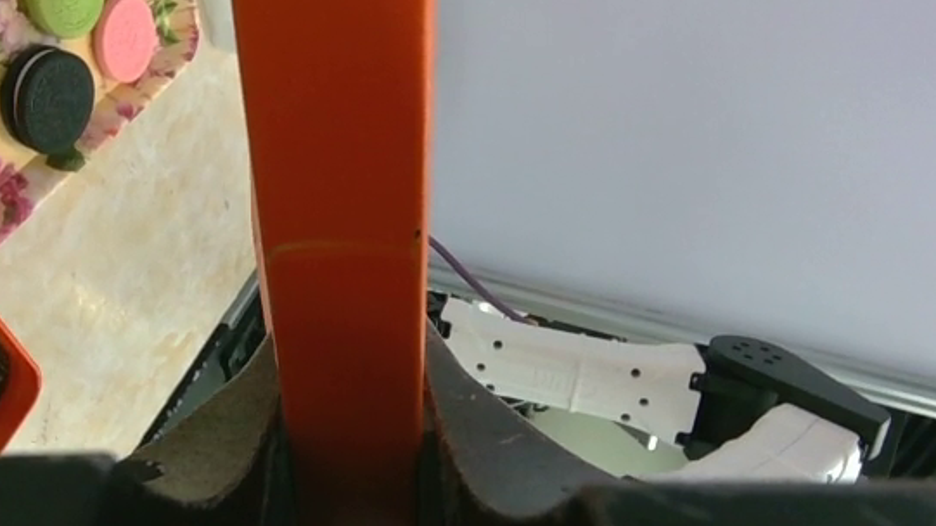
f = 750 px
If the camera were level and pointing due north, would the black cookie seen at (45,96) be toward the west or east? west
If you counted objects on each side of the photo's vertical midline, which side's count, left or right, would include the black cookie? left
